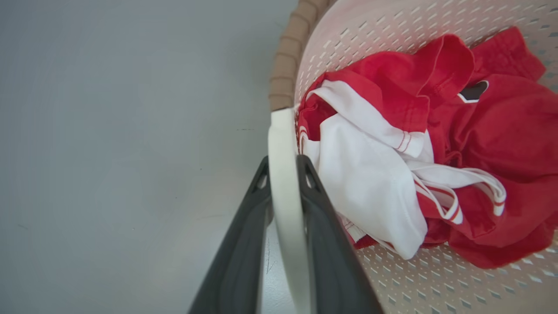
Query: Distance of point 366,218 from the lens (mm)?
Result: 167 mm
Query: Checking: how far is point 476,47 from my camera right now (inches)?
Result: 7.0 in
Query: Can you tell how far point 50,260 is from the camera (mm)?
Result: 220 mm
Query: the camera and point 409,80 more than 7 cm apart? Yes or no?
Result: Yes
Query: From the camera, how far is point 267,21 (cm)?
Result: 21.1 cm
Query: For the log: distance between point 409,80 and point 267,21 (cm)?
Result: 14.3 cm
